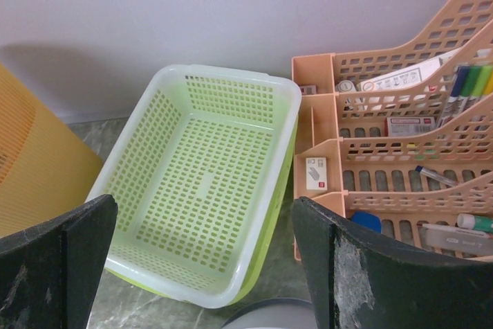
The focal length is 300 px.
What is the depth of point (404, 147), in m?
0.428
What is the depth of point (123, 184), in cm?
50.2
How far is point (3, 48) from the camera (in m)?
0.538
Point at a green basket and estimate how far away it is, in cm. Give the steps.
Location: (227, 72)
Opposite edges: (158, 294), (221, 67)
Size in the image = sqrt((221 - 158)**2 + (294 - 67)**2) = 236 px
Real size ~ 35.9 cm
Distance from the camera = focal length * real size / size in the image = 300 * 35.9 / 236 = 45.6 cm
